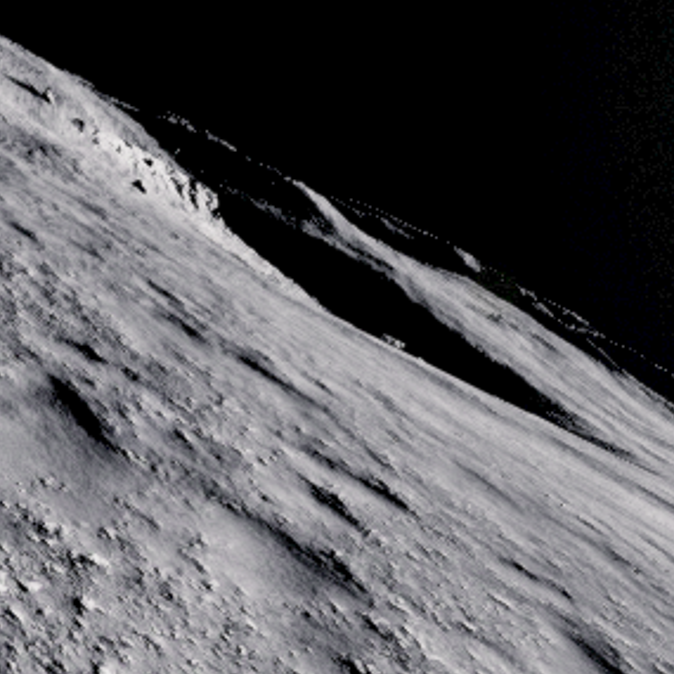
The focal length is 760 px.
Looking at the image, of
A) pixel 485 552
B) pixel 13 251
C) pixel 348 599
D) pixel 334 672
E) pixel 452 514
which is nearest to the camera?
pixel 334 672

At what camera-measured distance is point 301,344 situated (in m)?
12.4

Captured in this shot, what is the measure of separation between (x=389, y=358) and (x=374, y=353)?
222cm

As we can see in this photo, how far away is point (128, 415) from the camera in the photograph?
5272mm

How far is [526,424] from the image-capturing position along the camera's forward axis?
177ft

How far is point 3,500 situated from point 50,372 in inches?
76.0

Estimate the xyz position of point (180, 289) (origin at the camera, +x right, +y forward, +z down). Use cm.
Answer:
(-229, 1117, -68)

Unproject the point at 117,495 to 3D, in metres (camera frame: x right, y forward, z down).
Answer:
(-1.18, 4.07, 0.86)

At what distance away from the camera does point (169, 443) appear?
16.9 ft

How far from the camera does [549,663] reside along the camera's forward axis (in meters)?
4.90

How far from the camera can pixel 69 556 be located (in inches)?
131

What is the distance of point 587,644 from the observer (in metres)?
5.60

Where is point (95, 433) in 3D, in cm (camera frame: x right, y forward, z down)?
(-149, 469, 61)

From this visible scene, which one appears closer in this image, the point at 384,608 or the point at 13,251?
the point at 384,608

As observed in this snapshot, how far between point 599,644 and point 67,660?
14.4 feet

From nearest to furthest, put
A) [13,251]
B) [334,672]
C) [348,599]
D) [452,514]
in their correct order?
[334,672]
[348,599]
[452,514]
[13,251]

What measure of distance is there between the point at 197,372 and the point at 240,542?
3209 mm

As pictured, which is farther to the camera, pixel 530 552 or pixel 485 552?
pixel 530 552

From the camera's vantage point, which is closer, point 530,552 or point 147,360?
point 147,360

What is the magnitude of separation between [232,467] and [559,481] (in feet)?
30.7

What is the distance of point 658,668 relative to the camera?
5891mm

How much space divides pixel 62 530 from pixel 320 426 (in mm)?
4373

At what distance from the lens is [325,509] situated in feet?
18.0
